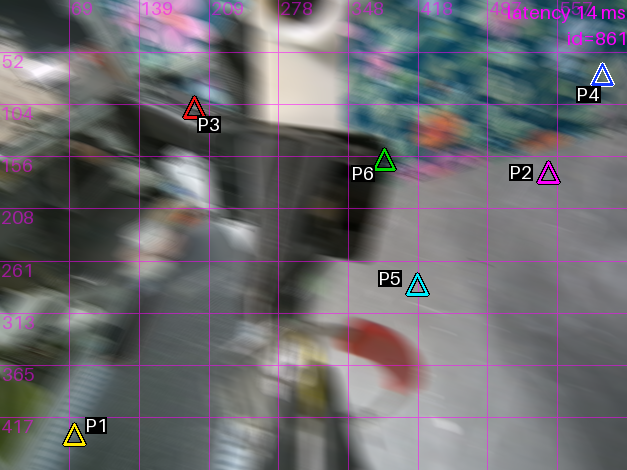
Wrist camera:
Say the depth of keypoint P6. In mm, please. 146
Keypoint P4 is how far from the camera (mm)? 577
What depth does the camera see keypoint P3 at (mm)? 305
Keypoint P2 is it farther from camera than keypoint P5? Yes.
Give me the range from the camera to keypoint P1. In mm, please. 493
